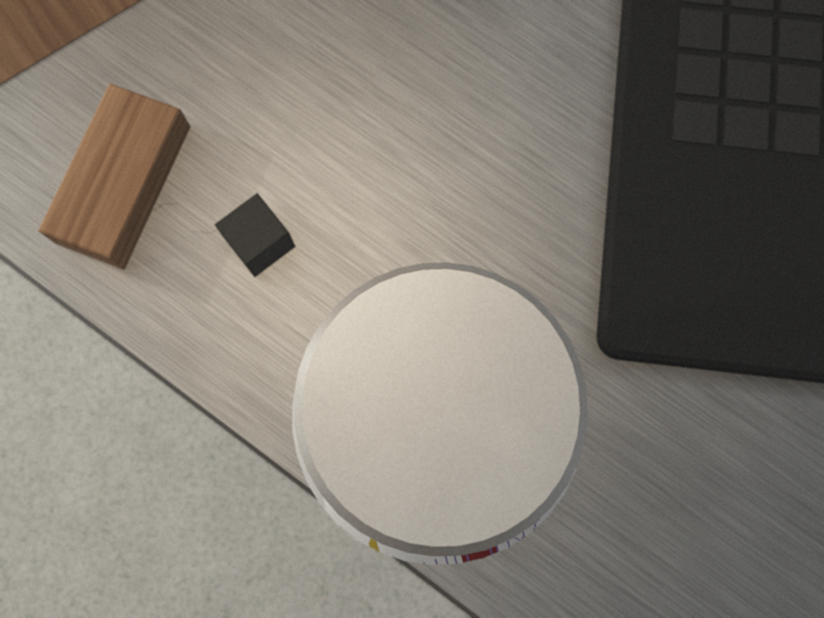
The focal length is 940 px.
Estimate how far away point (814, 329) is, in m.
0.336
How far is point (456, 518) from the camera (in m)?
0.186
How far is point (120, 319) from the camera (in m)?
0.350
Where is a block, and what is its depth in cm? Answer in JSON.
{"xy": [116, 176], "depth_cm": 34.2}
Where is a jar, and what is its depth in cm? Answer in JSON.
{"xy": [439, 413], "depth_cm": 19.0}
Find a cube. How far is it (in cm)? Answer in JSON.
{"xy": [256, 235], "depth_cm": 33.6}
